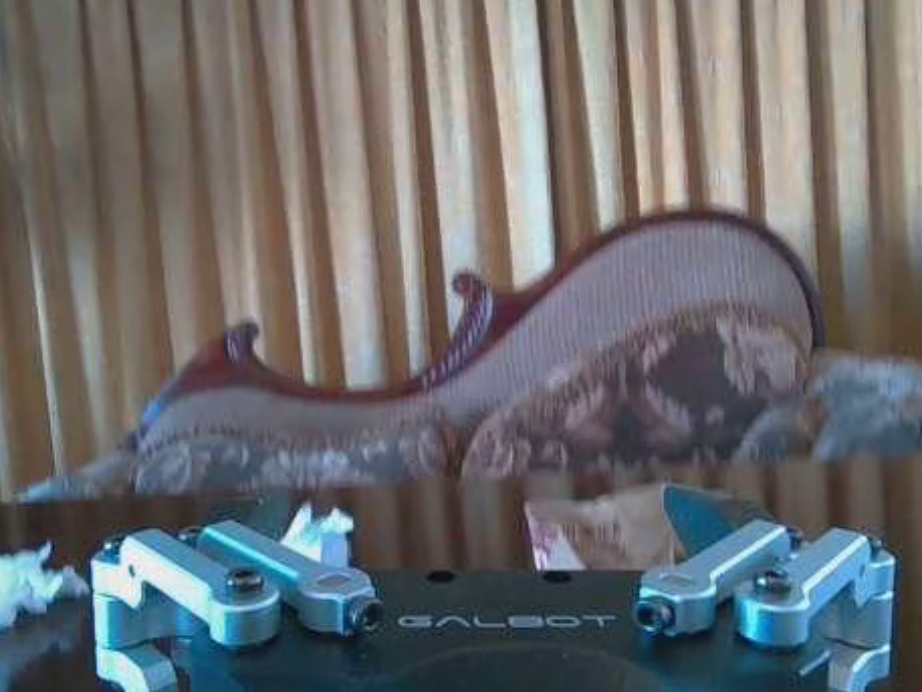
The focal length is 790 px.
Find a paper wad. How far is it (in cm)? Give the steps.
Position in the image: (13, 584)
Opposite edges: (0, 556), (25, 615)
Apparent span = sqrt((25 - 0)^2 + (615 - 556)^2) = 64 px
Real span: about 4.1 cm
Distance from the camera = focal length * real span / apparent span = 790 * 4.1 / 64 = 50.6 cm
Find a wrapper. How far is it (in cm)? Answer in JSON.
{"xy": [602, 529], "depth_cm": 42.7}
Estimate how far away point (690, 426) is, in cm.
155.9
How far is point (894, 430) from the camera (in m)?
1.020
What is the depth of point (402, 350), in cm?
247.3
